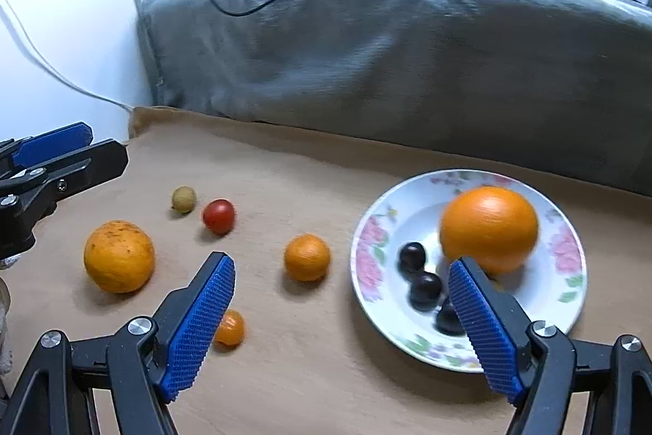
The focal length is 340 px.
quick check: the flowered white plate or the grey blanket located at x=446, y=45 closer to cam?
=> the flowered white plate
Need the closer of the small kumquat and the greenish small fruit to the camera.
=> the small kumquat
How wide does the mandarin measure? No need to be exact.
=> 4 cm
Which has the larger distance to the camera, the red tomato or the mandarin?
=> the red tomato
What's the length of the vector from the flowered white plate located at x=568, y=307 to the small kumquat located at x=229, y=328? No need to be exact.
=> 24 cm
